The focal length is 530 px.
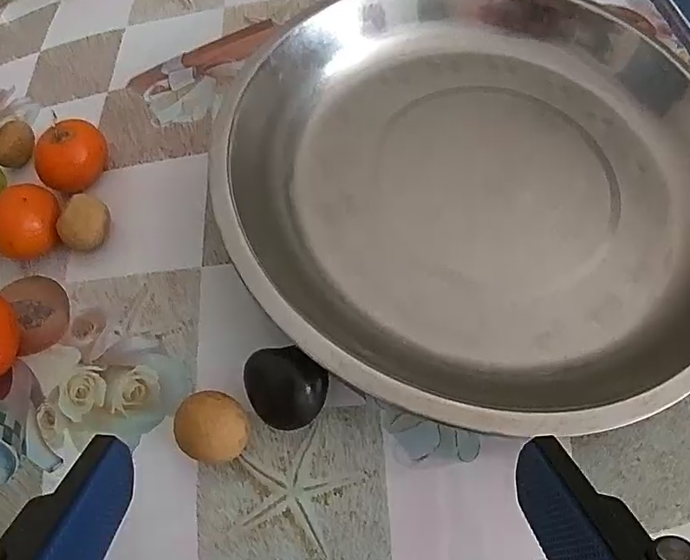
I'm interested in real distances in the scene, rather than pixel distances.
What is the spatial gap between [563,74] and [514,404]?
0.601ft

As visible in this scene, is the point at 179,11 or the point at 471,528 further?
the point at 179,11

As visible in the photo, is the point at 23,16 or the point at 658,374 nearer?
the point at 658,374

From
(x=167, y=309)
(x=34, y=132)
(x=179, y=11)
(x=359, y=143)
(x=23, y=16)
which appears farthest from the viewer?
(x=23, y=16)

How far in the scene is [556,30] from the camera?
0.805ft

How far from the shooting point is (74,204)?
20.7 cm

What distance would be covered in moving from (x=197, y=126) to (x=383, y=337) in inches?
5.65

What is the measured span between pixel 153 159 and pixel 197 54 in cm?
7.8

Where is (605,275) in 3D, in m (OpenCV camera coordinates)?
(0.107, -0.003, 0.200)

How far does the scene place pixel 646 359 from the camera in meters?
0.172

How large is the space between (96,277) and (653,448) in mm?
237

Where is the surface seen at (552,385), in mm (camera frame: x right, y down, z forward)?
(73, 36, 175)

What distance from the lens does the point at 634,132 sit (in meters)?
0.231

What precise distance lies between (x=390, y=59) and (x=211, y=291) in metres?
0.148

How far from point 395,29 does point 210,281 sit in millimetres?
160

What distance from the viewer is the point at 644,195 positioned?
0.215 meters

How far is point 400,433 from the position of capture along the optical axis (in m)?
0.177

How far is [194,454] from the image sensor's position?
0.162 metres

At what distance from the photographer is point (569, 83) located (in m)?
0.246

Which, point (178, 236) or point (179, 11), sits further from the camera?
point (179, 11)

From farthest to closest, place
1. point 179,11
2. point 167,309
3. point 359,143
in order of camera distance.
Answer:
1. point 179,11
2. point 359,143
3. point 167,309

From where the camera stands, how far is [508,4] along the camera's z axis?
247 millimetres

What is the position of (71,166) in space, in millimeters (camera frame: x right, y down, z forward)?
(-125, -53, 217)
